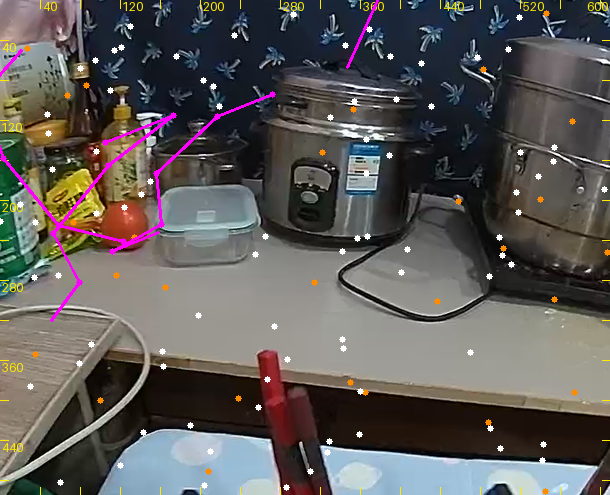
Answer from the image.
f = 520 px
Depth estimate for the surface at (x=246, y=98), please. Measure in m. 1.048 m.
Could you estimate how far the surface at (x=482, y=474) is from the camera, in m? 0.431 m.
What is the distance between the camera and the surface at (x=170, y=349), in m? 0.547 m.
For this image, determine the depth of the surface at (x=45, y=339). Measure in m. 0.505 m.
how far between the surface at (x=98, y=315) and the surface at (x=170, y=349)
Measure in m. 0.101 m.
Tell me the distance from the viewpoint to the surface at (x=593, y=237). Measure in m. 0.641 m.
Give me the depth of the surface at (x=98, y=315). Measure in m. 0.566 m.
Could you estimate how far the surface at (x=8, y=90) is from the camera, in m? 0.826 m.
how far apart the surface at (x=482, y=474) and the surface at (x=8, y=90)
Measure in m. 0.966 m.
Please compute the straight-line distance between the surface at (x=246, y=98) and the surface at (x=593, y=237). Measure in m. 0.713 m.
